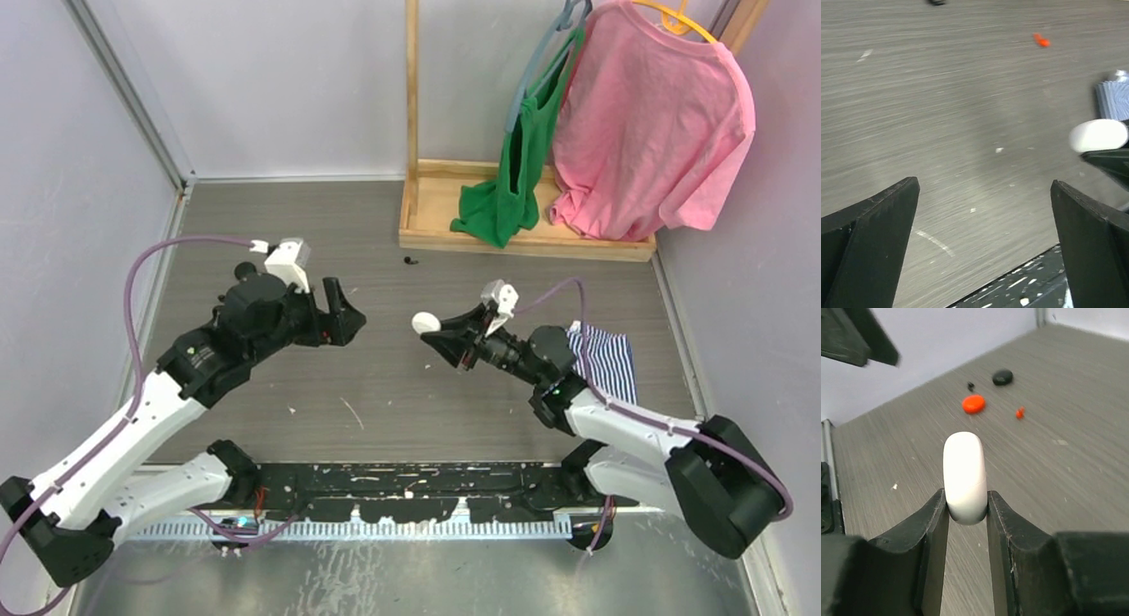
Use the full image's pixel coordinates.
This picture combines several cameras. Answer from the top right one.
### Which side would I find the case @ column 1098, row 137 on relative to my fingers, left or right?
right

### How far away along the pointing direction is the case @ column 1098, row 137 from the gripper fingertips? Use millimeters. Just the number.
71

